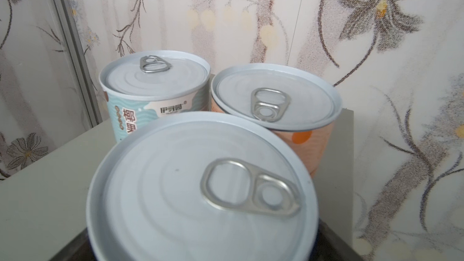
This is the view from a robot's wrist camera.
<question>How far left or right should I steer the arm to line up with the orange can at (279, 97)? A rough figure will do.</question>
<answer>It's 4 cm right.</answer>
<question>How far is the orange can at (279, 97) from the tool's pointing line, up or down, in the wrist camera image? A rough figure will do.</question>
<answer>Around 4 cm up, I think.</answer>
<question>How far must you still advance to be level with the orange can at (279, 97)? A rough figure will do.</question>
<answer>Close to 5 cm.</answer>
